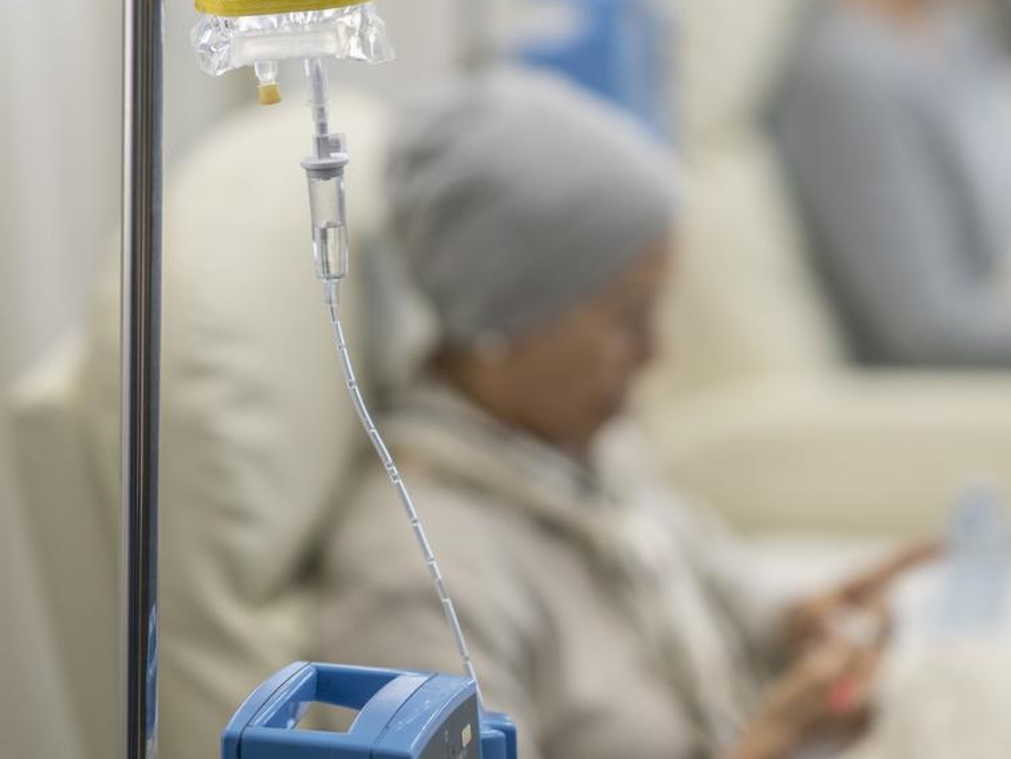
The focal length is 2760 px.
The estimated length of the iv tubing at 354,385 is 1.3 feet.
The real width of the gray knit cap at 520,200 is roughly 0.7 feet.
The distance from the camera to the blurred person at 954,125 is 10.0 feet.
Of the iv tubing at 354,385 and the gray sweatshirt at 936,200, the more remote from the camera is the gray sweatshirt.
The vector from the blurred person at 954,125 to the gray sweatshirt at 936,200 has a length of 0.3 feet.
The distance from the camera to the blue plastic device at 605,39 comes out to 8.9 feet.
